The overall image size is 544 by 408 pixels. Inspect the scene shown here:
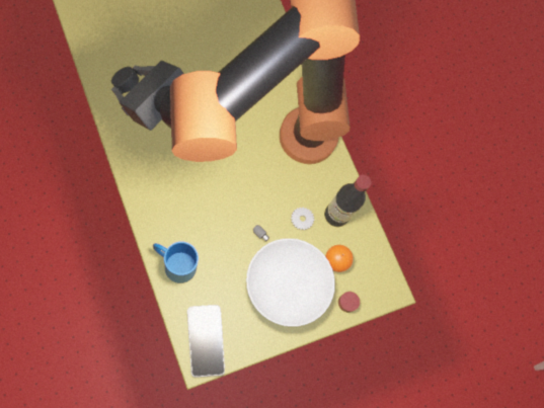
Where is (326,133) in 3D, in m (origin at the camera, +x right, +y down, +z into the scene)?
(0.117, -0.153, 1.481)

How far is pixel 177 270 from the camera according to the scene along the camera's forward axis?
150.1 cm

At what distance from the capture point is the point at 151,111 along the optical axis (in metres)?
1.19

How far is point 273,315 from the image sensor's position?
4.840ft

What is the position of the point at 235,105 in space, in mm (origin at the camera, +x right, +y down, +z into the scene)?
(-59, -158, 1096)

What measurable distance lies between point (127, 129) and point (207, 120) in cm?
57.6

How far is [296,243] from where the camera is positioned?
151.1 centimetres

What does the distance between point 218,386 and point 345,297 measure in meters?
0.85

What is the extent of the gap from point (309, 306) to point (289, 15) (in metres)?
0.67

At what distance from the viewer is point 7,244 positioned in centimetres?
223.2

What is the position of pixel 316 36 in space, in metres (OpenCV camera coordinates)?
(0.071, -0.267, 1.099)

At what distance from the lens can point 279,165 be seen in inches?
63.63

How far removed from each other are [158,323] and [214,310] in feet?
2.63

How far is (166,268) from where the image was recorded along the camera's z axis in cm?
142.9

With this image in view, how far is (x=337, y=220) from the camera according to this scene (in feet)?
5.06

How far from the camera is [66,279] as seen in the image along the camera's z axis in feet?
7.30

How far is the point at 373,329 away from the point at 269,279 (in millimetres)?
907
